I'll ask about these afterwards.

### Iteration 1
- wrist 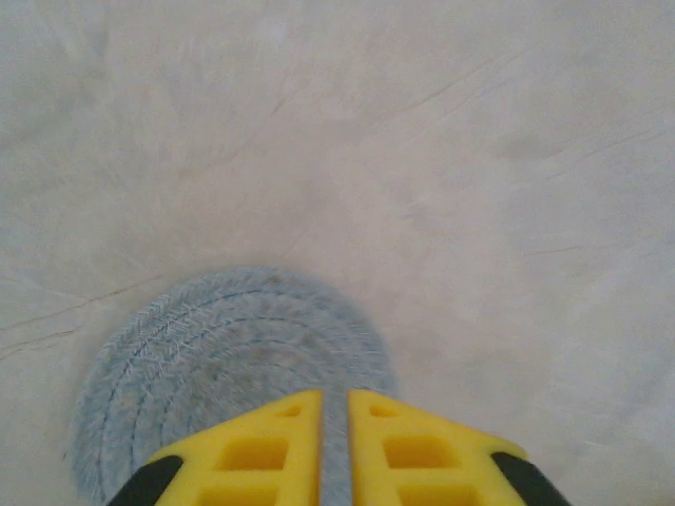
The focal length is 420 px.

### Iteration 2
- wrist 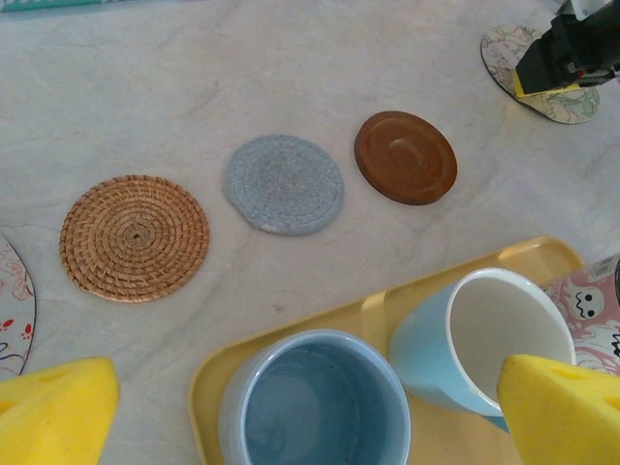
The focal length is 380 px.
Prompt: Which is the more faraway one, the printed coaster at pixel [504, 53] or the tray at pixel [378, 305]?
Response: the printed coaster

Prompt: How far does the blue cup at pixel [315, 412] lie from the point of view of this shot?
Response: around 26 cm

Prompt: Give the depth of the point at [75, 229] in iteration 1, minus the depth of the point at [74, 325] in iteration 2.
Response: -14 cm

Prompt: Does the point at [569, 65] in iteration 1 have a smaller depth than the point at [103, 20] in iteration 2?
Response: yes

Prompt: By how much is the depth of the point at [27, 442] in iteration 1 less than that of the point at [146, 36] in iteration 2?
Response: 27 cm

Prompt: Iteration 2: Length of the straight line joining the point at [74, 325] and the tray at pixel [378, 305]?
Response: around 23 cm

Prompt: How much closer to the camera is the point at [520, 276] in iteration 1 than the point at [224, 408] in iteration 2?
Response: 4 cm

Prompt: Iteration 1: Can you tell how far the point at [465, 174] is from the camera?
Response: around 18 cm

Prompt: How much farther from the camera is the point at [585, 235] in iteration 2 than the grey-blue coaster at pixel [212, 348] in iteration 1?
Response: 27 cm

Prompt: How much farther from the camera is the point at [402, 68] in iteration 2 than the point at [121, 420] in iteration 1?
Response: 33 cm

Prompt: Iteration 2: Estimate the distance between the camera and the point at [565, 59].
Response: around 39 cm

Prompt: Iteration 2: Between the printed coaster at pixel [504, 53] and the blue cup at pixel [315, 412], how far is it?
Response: around 52 cm

